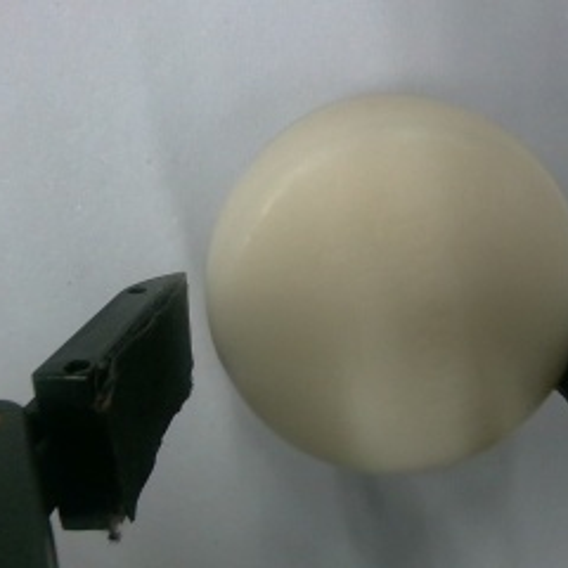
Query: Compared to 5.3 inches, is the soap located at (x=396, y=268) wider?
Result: No
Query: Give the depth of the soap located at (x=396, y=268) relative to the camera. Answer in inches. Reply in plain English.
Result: Relative to the camera, the soap located at (x=396, y=268) sits at a depth of 3.2 inches.
